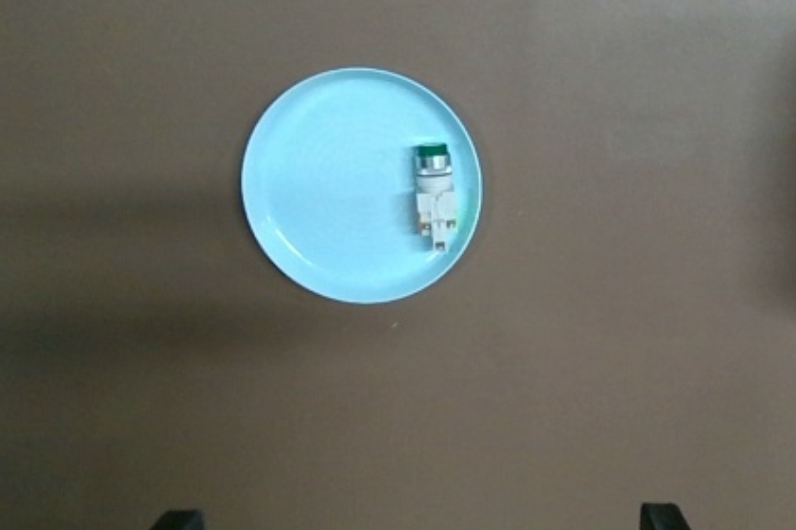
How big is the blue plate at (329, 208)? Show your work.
Actual span ≈ 18.5 cm
Edges: (242, 186), (481, 186)
Span in pixels = 481 − 242 = 239 px
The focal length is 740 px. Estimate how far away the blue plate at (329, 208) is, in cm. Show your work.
Distance = focal length × actual span ÷ span in pixels = 740 × 18.5 ÷ 239 = 57.3 cm
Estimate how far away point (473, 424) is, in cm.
64.1
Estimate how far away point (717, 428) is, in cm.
64.9
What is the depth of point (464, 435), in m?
0.644
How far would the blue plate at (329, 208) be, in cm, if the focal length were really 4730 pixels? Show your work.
Distance = focal length × actual span ÷ span in pixels = 4730 × 18.5 ÷ 239 = 366.1 cm
